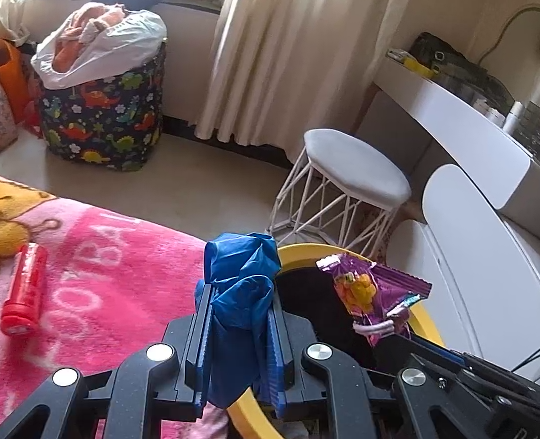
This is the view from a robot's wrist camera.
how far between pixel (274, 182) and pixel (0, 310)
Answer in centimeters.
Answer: ~128.5 centimeters
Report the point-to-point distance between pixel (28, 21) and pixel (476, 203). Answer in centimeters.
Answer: ~194.9 centimeters
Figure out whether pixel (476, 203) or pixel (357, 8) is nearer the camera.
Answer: pixel (476, 203)
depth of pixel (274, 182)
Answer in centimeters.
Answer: ~141.6 centimeters
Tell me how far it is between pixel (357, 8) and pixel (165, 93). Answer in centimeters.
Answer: ~90.0 centimeters
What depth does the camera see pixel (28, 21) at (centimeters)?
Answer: ~94.1 centimeters
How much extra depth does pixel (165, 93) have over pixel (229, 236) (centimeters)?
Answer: ~113.2 centimeters
